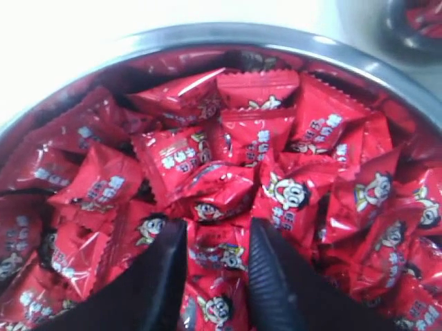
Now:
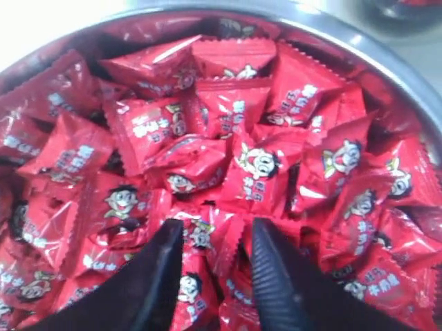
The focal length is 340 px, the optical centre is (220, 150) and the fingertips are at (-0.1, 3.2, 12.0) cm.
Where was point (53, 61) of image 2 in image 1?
[82, 98]
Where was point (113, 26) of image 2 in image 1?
[137, 61]
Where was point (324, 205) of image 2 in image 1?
[354, 236]
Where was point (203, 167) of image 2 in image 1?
[231, 195]
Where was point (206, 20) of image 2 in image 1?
[228, 53]
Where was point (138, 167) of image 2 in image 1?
[168, 196]
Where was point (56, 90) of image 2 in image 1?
[85, 124]
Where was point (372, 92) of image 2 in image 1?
[396, 120]
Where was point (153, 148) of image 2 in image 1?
[181, 177]
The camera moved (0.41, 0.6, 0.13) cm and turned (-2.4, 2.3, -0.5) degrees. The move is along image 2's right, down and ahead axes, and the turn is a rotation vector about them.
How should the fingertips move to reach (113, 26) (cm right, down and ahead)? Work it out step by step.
In image 1: (137, 61)
Lens distortion: small
With the camera's turn undone = (137, 61) rotated by (2.4, -2.3, 0.5) degrees = (122, 44)
Shift in y = 44 - 26 = 18 px
Pixels from centre = 44 - 150 = -106 px
Depth = (focal length * move down - pixels from centre * move ahead) / shift = (340 * 0.6 - (-106) * 0.13) / 18 = (204 - (-13.78)) / 18 = 217.78 / 18 = 12.1 cm
Right of the camera = (x - centre x) * depth / focal length = (113 - 220) * 12.1 / 340 = -3.8 cm
Down from the camera = (y - centre y) * depth / focal length = (26 - 150) * 12.1 / 340 = -4.4 cm
Offset = (right, down, depth) - fingertips = (-3.8, -4.4, 12.1) - (-0.1, 3.2, 12.0) = (-3.7, -7.6, 0.1) cm
Would the fingertips close on that exact spot? no
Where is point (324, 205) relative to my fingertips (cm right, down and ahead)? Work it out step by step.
In image 1: (354, 236)
Lens distortion: small
With the camera's turn undone = (354, 236) rotated by (2.4, -2.3, 0.5) degrees = (337, 221)
Shift in y = 221 - 205 = 16 px
Pixels from centre = 221 - 150 = 71 px
Depth = (focal length * move down - pixels from centre * move ahead) / shift = (340 * 0.6 - 71 * 0.13) / 16 = (204 - 9.23) / 16 = 194.77 / 16 = 12.2 cm
Right of the camera = (x - centre x) * depth / focal length = (324 - 220) * 12.2 / 340 = 3.7 cm
Down from the camera = (y - centre y) * depth / focal length = (205 - 150) * 12.2 / 340 = 2.0 cm
Offset = (right, down, depth) - fingertips = (3.7, 2.0, 12.2) - (-0.1, 3.2, 12.0) = (3.8, -1.2, 0.2) cm
Would the fingertips close on that exact spot? maybe
